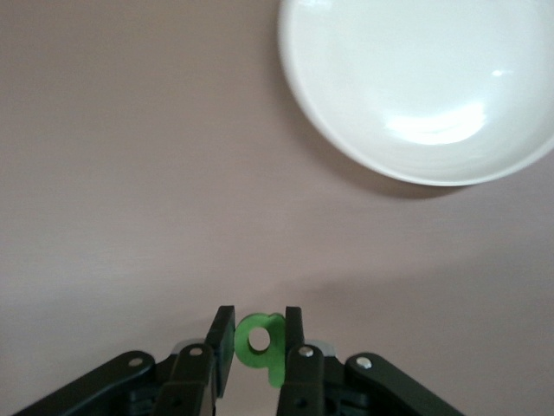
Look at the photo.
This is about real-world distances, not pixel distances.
est. distance pixel (384, 336) to pixel (85, 60) ... 0.285 metres.
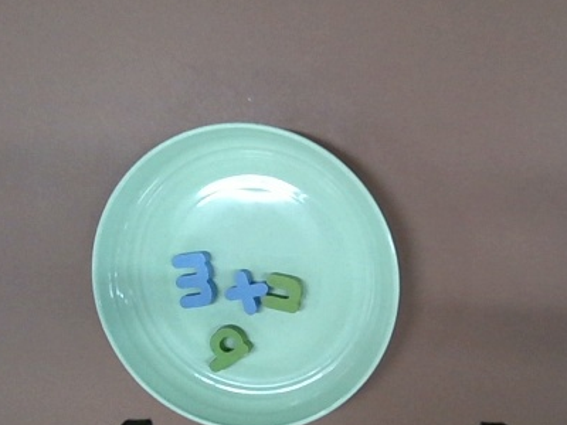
est. distance pixel (94, 269) to the green p-shape at (231, 349) ... 0.103 metres.
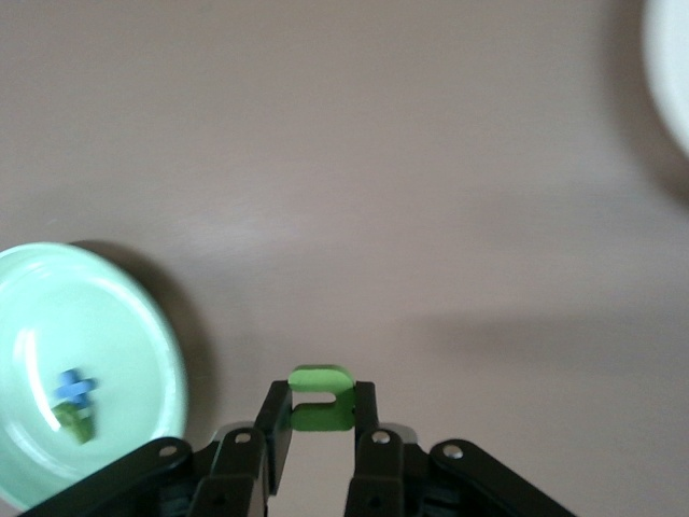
est. distance the small green letter at (340, 401) to pixel (148, 180) ... 0.215 metres.
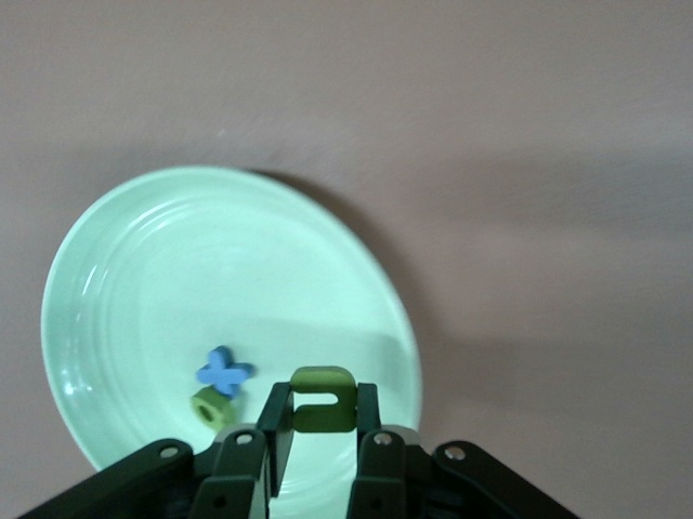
est. distance pixel (486, 331) to pixel (552, 96) ... 0.106 metres.
